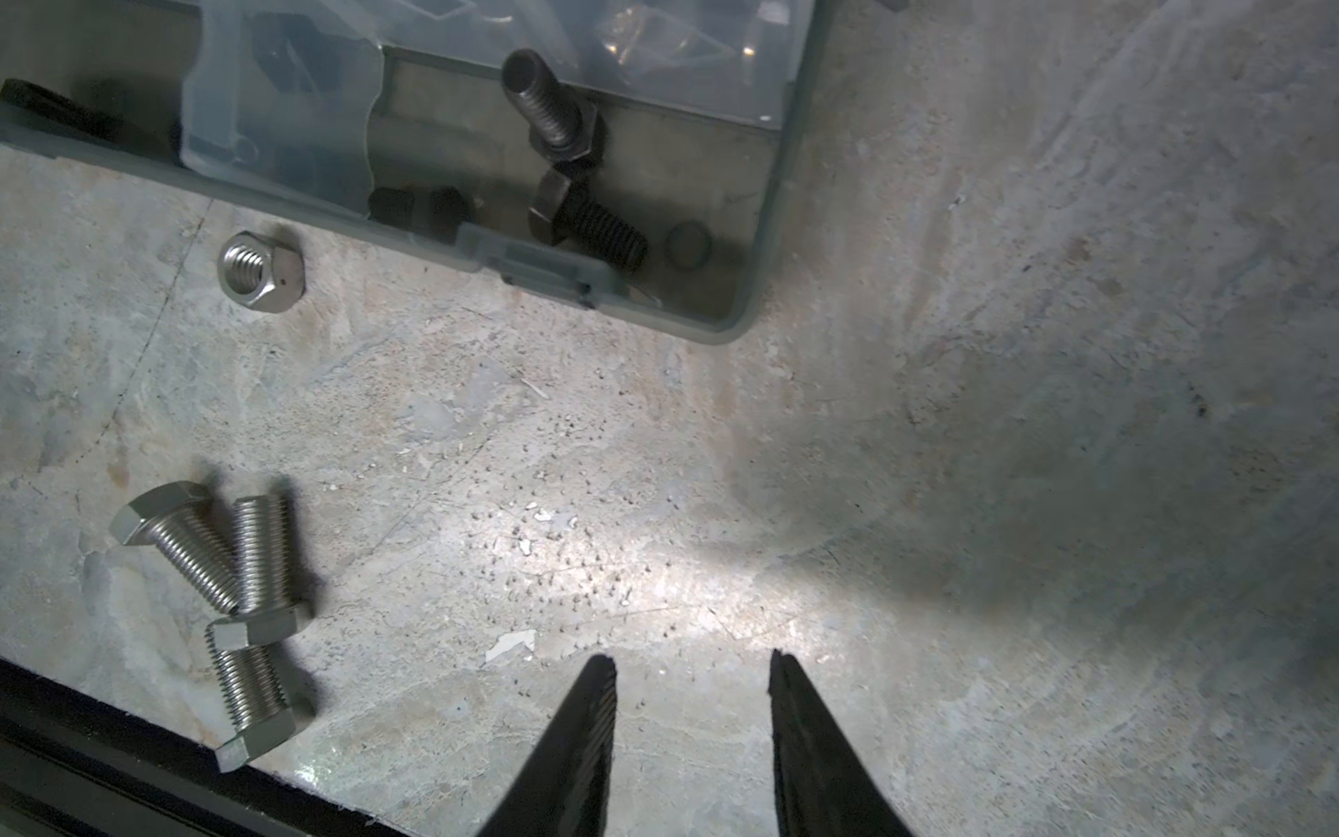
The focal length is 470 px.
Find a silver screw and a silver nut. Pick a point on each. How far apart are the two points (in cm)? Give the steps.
Silver screw: pixel (160, 518), depth: about 17.3 cm
Silver nut: pixel (262, 277), depth: about 17.0 cm
Gap in the image plane: about 9.1 cm
Depth gap = 17.3 - 17.0 = 0.3 cm
Distance = sqrt(gap in the image plane^2 + depth gap^2) = sqrt(9.1^2 + 0.3^2) = 9.1 cm
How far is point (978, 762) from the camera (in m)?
0.15
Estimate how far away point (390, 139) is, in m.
0.17
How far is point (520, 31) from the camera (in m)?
0.13
